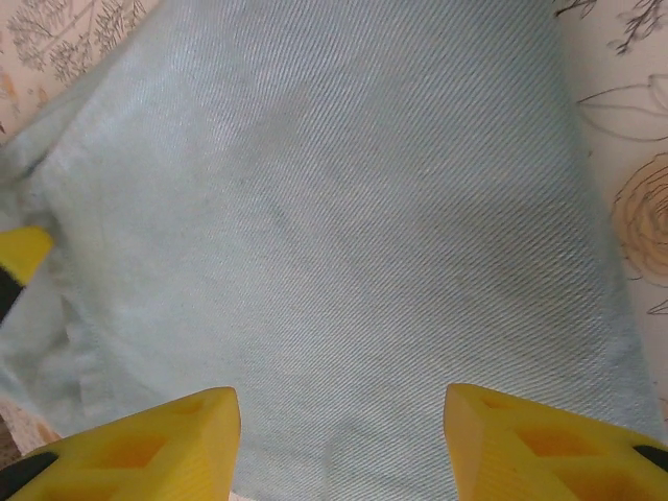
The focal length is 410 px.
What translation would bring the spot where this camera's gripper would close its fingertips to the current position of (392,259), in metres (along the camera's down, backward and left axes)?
(-0.032, -0.070, -0.021)

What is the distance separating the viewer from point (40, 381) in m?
0.335

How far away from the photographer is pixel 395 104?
0.143 metres

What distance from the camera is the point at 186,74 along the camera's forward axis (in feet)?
0.614

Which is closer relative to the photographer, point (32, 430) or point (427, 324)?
point (427, 324)

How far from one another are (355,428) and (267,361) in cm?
5.8

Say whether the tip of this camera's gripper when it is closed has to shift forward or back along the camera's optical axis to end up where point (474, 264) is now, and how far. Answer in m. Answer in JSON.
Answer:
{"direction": "forward", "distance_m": 0.053}

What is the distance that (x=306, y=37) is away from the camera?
0.151 meters

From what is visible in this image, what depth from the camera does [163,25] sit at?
185mm

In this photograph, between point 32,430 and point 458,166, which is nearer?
point 458,166

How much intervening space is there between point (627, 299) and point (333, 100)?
12.0 centimetres

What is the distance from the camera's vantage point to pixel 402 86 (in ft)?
0.457

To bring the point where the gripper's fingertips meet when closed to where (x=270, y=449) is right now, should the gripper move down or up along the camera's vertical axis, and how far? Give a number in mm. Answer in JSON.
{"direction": "down", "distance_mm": 78}

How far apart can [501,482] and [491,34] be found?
4.64 inches

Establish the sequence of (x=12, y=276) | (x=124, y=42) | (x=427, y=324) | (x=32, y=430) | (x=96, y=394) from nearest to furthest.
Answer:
(x=427, y=324) < (x=124, y=42) < (x=12, y=276) < (x=96, y=394) < (x=32, y=430)

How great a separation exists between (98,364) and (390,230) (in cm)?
27.0

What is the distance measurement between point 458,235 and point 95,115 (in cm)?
20.5

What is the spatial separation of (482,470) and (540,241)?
0.275ft

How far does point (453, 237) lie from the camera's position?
14.7 cm

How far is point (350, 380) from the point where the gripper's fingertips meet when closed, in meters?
0.105

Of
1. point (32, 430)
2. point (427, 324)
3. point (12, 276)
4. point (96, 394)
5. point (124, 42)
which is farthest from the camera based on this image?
point (32, 430)

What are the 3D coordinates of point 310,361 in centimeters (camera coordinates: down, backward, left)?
(5.6, -20.6, 1.3)

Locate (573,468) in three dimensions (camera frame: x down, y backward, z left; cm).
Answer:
(3.2, -5.9, -3.5)

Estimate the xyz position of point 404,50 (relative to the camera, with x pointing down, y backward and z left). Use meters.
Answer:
(-0.067, -0.135, -0.022)

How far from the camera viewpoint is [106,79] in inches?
8.34

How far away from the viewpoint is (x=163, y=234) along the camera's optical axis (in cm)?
23.0

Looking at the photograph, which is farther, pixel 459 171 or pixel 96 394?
pixel 96 394
